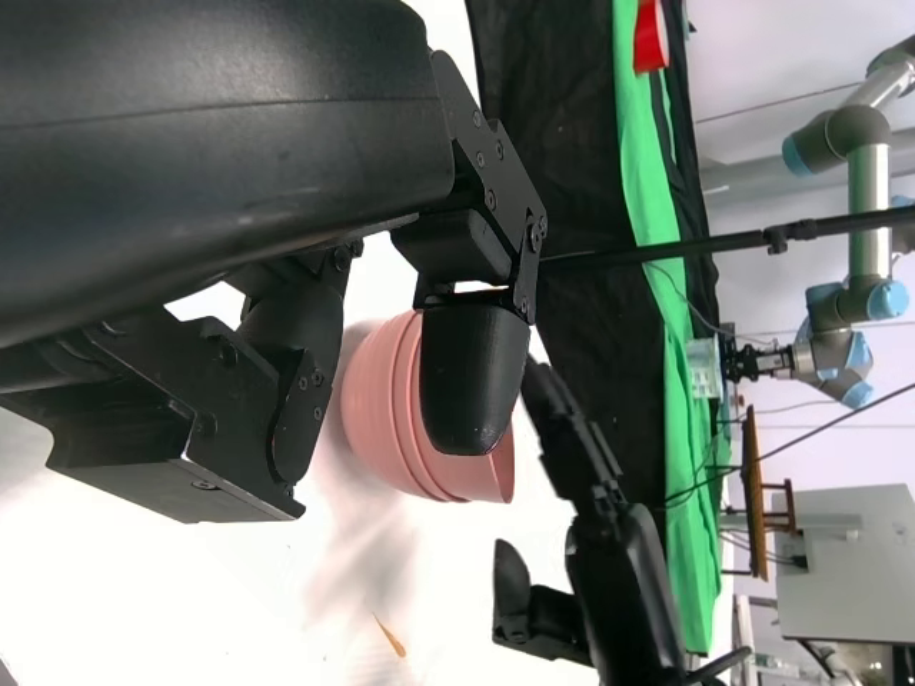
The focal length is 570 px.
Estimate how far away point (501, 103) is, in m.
1.022
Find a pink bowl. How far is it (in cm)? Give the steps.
Position in the image: (366, 400)
Opposite edges: (374, 332), (389, 483)
Size in pixels = sqrt((389 - 374)^2 + (483 - 332)^2) = 152 px
Actual size ≈ 8.6 cm
Distance = focal length * actual size / size in pixels = 570 * 8.6 / 152 = 32.2 cm
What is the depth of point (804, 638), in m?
1.314
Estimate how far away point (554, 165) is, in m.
0.987
